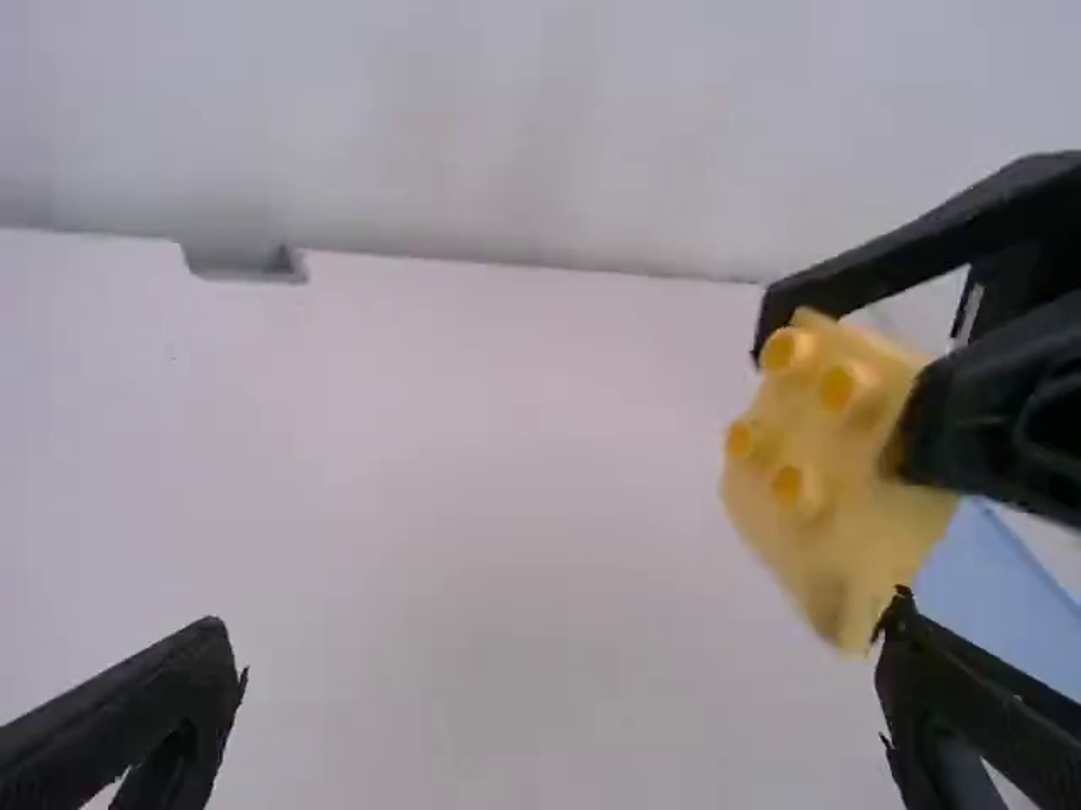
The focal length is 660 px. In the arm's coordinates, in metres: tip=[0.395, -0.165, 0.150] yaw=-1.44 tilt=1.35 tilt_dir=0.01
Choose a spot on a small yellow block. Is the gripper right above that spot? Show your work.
Small yellow block: pixel (816, 498)
Where the gripper would land: below the picture
Gap right in the picture ≈ 0.026 m
Gap up in the picture ≈ 0.015 m
Picture right, in the arm's axes = (cos(yaw), sin(yaw)) = (cos(-1.44), sin(-1.44)) = (0.130, -0.991)
Picture up, in the arm's axes = (-sin(yaw), cos(yaw)) = (0.991, 0.130)
Move = gap right * picture right + gap up * picture up = 0.026 * (0.130, -0.991) + 0.015 * (0.991, 0.130) = (0.018, -0.024) m
New position = tip + move = (0.395, -0.165) + (0.018, -0.024) = (0.413, -0.189) m
Distance to move = sqrt(0.018^2 + (-0.024)^2) = 0.030 m
Lined up (within 0.02 m)? 0.030 >= 0.02, so no
